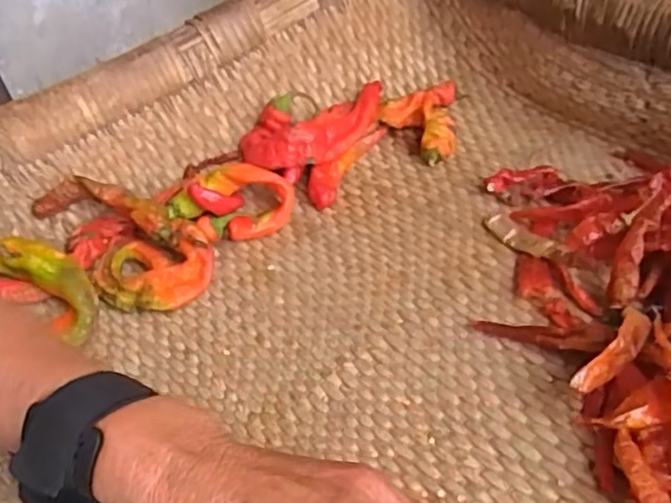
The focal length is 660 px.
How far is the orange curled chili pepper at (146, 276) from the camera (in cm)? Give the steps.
Endpoints: (92, 275), (213, 275)
Actual span ≈ 8.1 cm
Apparent span = 213 − 92 = 121 px
Distance = focal length × actual span ÷ apparent span = 660 × 8.1 ÷ 121 = 44.2 cm
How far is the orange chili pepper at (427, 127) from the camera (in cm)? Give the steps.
Endpoints: (431, 86), (431, 165)
Actual span ≈ 6.7 cm
Apparent span = 165 − 86 = 79 px
Distance = focal length × actual span ÷ apparent span = 660 × 6.7 ÷ 79 = 56.0 cm
